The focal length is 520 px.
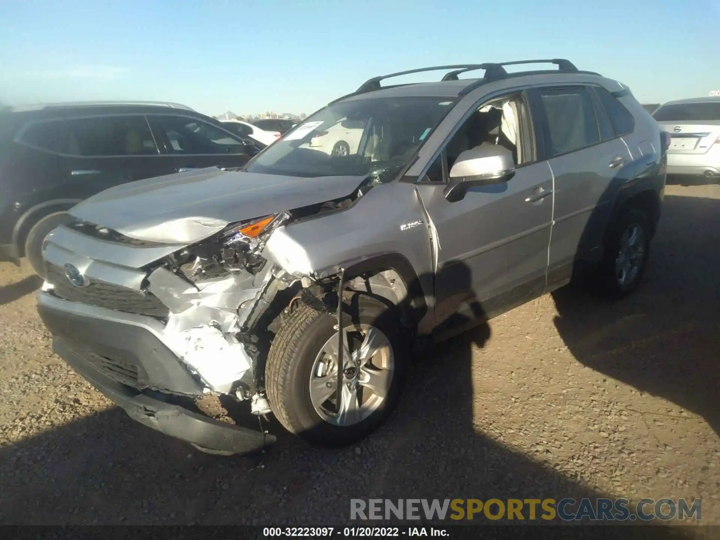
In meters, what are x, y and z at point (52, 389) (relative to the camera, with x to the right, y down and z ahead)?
(-2.08, 0.81, 3.50)

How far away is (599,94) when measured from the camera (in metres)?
4.36

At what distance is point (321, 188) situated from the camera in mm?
2844

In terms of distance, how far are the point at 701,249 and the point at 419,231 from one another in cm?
484

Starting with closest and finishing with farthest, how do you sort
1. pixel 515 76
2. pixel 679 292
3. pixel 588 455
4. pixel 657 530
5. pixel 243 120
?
pixel 657 530 < pixel 588 455 < pixel 515 76 < pixel 679 292 < pixel 243 120

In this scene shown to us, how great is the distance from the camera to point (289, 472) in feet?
9.06

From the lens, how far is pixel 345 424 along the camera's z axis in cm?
281

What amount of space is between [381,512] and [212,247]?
154cm

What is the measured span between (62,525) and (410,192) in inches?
95.8

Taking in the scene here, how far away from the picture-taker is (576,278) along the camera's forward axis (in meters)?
4.21

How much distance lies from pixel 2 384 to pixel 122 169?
2848mm

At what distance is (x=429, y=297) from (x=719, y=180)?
921 centimetres

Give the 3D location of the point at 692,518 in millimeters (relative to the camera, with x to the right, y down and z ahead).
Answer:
(1540, 1148, 2395)

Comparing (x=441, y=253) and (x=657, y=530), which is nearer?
(x=657, y=530)

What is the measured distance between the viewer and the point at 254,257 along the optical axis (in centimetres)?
261

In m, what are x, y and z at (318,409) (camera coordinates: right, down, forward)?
(-0.21, 0.73, 2.70)

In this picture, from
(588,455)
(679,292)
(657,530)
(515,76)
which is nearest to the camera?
(657,530)

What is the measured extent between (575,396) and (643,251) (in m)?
2.08

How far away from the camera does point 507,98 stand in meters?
3.65

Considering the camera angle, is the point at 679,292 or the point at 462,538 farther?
the point at 679,292

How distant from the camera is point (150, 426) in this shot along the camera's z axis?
8.18 ft

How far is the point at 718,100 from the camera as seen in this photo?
9.77m

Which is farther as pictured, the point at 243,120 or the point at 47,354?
the point at 243,120
